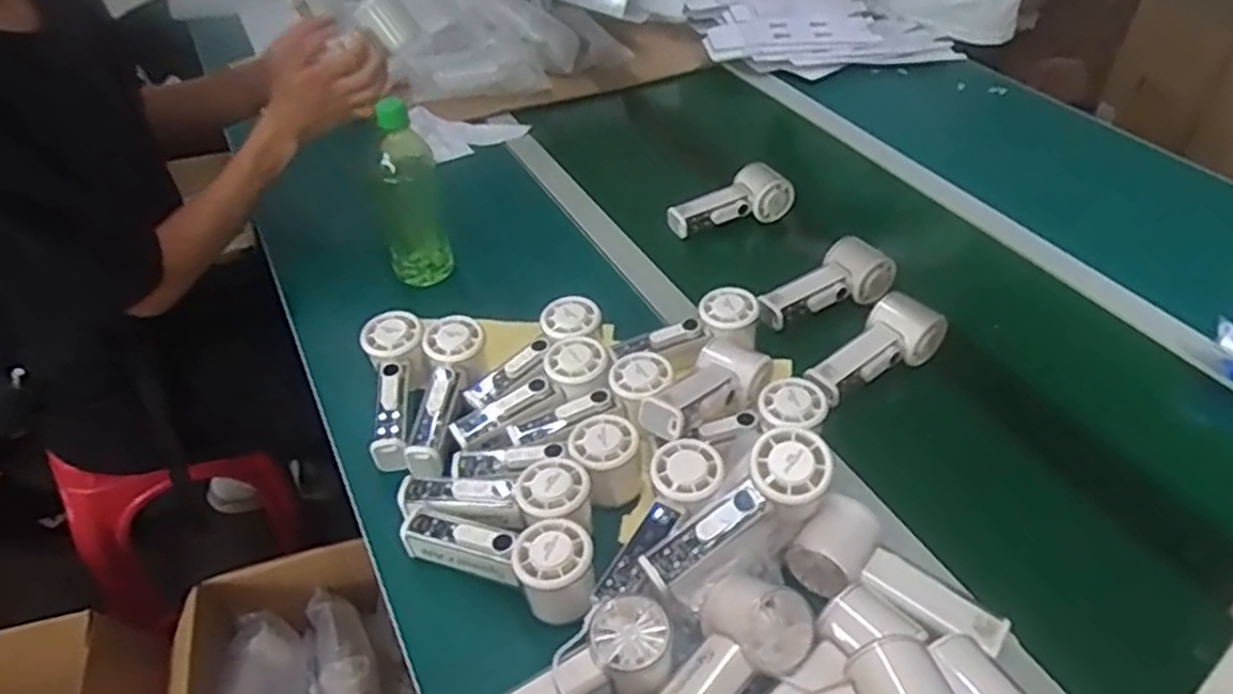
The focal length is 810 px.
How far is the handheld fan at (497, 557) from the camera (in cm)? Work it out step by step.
Edge pixels: (410, 515), (591, 605)
Physical size ≈ 15.1 cm
Apparent size = √((591 - 410)² + (605 - 515)²) = 202 px
Depth = focal length × physical size / apparent size = 810 × 15.1 / 202 = 60.5 cm
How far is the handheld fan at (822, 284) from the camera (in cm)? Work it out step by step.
Edge pixels: (774, 330), (882, 252)
Physical size ≈ 14.5 cm
Apparent size = √((882 - 774)² + (330 - 252)²) = 133 px
Depth = focal length × physical size / apparent size = 810 × 14.5 / 133 = 88.3 cm
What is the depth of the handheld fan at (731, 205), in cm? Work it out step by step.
Edge pixels: (680, 238), (787, 178)
Physical size ≈ 15.3 cm
Apparent size = √((787 - 680)² + (238 - 178)²) = 123 px
Depth = focal length × physical size / apparent size = 810 × 15.3 / 123 = 100.8 cm
